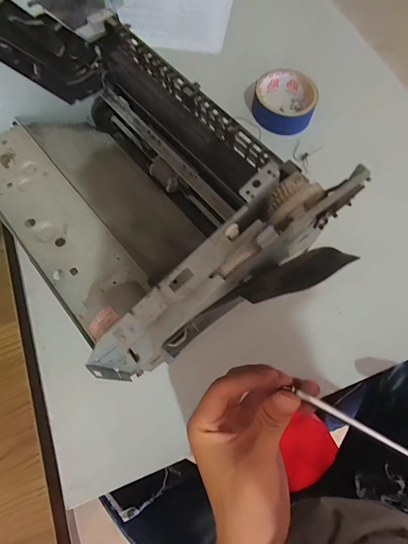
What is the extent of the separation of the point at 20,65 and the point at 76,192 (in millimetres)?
132

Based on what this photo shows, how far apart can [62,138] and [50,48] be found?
0.277 feet

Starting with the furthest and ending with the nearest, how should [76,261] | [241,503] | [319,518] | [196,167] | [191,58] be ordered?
1. [191,58]
2. [319,518]
3. [196,167]
4. [76,261]
5. [241,503]

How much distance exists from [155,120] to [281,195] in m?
0.216

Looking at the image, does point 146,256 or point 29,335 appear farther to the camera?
point 29,335

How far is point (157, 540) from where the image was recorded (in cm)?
45.0

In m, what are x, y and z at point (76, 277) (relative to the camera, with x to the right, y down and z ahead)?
(-0.114, 0.005, 0.277)

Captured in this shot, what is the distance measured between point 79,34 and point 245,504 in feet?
1.439

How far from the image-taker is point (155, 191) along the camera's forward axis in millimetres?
354

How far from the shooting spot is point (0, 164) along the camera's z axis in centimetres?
32.1

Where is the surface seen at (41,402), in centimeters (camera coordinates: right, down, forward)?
(-16.8, 13.5, 32.0)

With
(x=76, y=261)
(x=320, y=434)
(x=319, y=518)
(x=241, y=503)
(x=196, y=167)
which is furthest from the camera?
(x=320, y=434)

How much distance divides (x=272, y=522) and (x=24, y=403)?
25.7 cm

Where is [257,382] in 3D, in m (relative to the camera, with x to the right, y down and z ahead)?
(0.036, 0.073, 0.205)

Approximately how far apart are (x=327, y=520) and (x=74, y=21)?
2.093ft

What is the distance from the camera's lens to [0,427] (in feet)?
1.001

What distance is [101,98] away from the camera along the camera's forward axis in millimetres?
382

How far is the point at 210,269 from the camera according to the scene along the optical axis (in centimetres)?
17.7

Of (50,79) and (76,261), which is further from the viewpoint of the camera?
(50,79)

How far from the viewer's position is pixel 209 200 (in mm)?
323

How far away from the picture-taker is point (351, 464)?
0.548m

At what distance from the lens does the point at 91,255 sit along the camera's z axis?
0.284 m

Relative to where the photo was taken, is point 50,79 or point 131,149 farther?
point 131,149
